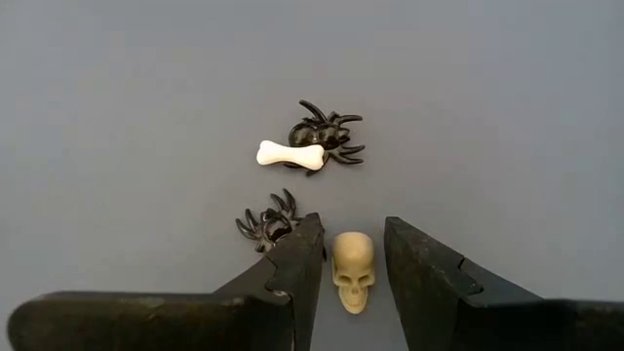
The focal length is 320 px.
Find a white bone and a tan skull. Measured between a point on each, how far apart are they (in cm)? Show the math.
White bone: at (291, 156), depth ≈ 11.7 cm
Tan skull: at (353, 270), depth ≈ 10.1 cm
Gap across the image ≈ 4.3 cm
Depth gap = 11.7 − 10.1 = 1.6 cm
Straight-line distance = √(gap across the image² + depth gap²) = √(4.3² + 1.6²) = 4.6 cm
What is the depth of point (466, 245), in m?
0.109
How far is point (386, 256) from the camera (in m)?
0.101
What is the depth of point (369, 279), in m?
0.104
